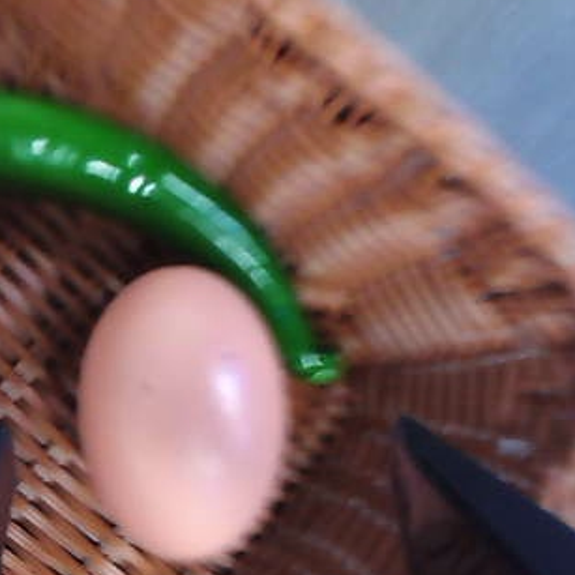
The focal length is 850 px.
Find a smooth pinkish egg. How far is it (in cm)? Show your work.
Location: (180, 381)
Edge pixels: (183, 266), (183, 560)
Size in the image = 560 - 266 = 294 px
True size ~ 6.0 cm
Distance from the camera = focal length * true size / size in the image = 850 * 6.0 / 294 = 17.3 cm
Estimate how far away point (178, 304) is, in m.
0.177
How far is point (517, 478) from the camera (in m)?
0.174
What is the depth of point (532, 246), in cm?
17.4
